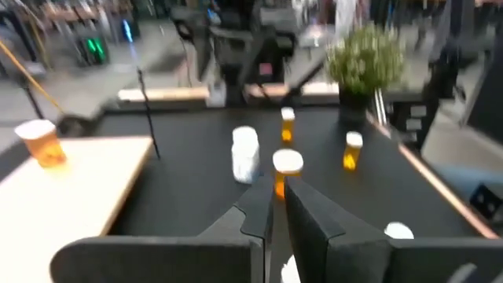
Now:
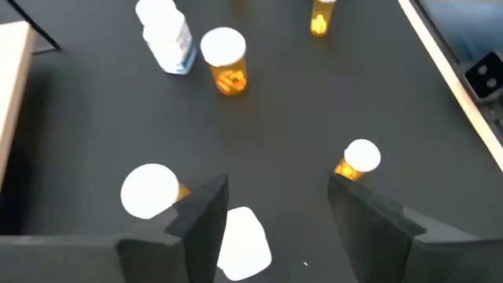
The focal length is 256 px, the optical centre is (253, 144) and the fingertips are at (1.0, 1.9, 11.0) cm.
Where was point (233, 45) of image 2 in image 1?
[295, 159]
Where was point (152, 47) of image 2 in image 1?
[234, 159]
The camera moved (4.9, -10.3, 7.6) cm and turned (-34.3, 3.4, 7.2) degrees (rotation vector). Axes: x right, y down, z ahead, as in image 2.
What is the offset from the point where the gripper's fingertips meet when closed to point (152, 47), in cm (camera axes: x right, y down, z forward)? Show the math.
In image 1: (234, 159)
Lens distortion: small
Without the rotation = (234, 159) rotated by (34.3, -3.4, -7.2) degrees = (205, -5)
Shift in x = 205 - 152 = 53 px
Pixels from centre = 205 - 253 = -48 px
Depth = (focal length · move right - pixels from centre · move ahead) / shift = (256 · 4.9 - (-48) · 7.6) / 53 = (1254.4 - (-364.8)) / 53 = 1619.2 / 53 = 30.6 cm
Right of the camera ≈ -12.3 cm
Down from the camera ≈ -11.7 cm
From the fingertips = (right, down, depth) - fingertips = (-12.3, -11.7, 30.6) - (1.0, 1.9, 11.0) = (-13.3, -13.6, 19.6) cm
Between the fingers? no
